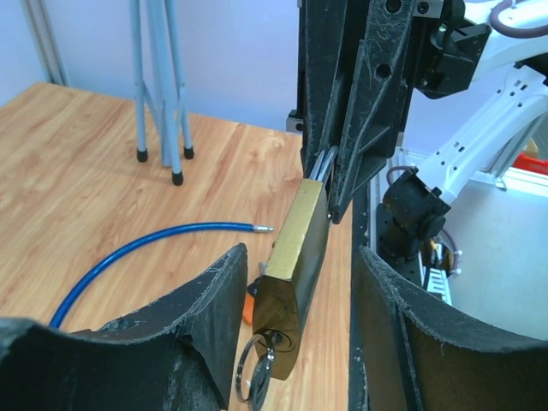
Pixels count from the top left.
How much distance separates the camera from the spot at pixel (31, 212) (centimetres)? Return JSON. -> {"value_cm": 58.9}
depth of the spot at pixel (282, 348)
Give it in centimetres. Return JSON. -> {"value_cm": 13.3}
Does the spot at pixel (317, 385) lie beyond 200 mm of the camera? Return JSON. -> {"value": true}
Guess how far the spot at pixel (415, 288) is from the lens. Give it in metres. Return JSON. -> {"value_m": 0.097}
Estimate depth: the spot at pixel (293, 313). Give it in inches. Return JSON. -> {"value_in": 4.9}
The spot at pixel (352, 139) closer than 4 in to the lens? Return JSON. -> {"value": false}
